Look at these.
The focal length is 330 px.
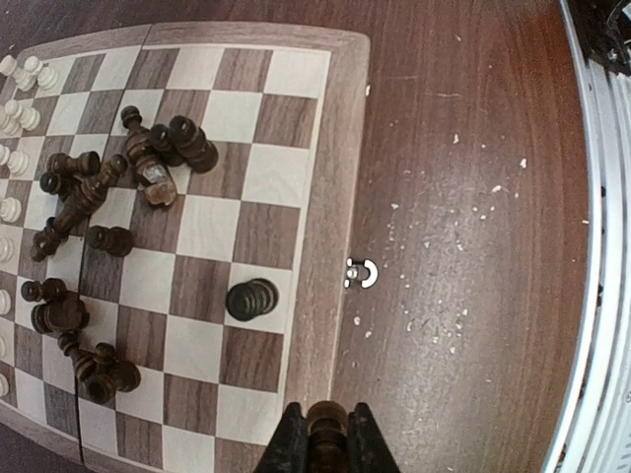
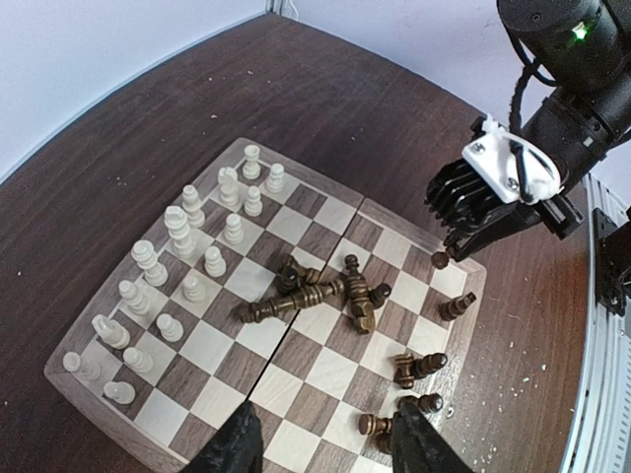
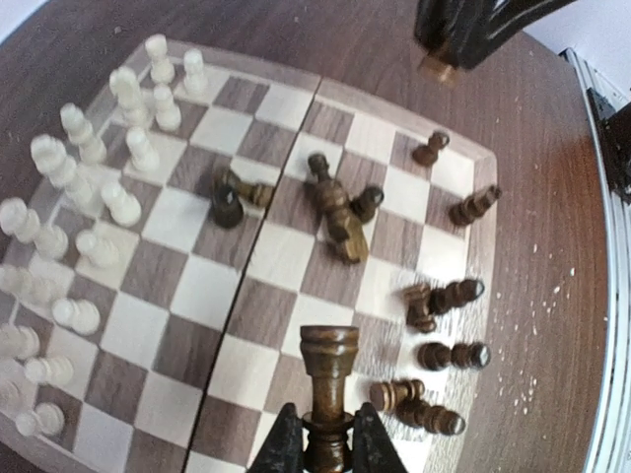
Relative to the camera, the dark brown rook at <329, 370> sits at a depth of 0.088 m.
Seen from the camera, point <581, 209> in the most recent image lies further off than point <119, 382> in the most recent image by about 0.141 m.
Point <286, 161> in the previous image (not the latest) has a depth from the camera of 0.318 m.
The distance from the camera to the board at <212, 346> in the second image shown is 0.220 m.
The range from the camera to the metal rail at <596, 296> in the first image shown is 0.188 m.
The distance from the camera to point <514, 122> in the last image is 0.284 m.
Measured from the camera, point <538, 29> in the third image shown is 0.396 m away.
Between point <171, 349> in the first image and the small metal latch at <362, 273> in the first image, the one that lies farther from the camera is the small metal latch at <362, 273> in the first image.
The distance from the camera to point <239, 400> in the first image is 0.149 m.
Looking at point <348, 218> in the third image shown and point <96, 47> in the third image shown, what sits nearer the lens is point <348, 218> in the third image shown.
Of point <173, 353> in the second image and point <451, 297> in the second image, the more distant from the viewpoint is point <451, 297> in the second image.
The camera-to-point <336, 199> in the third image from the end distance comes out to 0.161 m.
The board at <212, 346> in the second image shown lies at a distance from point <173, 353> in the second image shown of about 0.030 m.
